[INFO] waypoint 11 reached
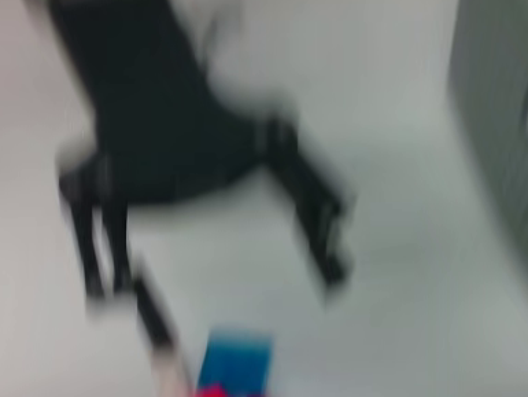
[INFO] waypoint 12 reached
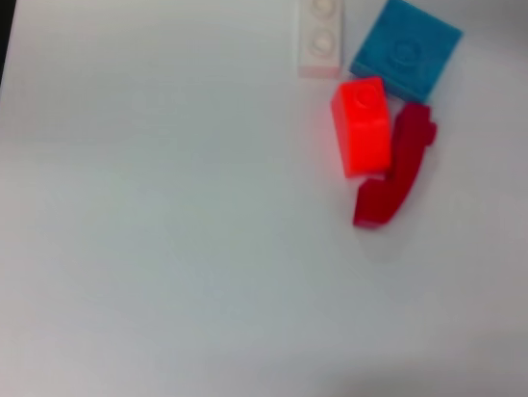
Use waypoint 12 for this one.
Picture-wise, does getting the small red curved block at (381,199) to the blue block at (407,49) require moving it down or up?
up
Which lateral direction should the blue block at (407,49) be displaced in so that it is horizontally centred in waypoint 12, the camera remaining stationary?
left
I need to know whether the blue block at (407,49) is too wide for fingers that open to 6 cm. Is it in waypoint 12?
no
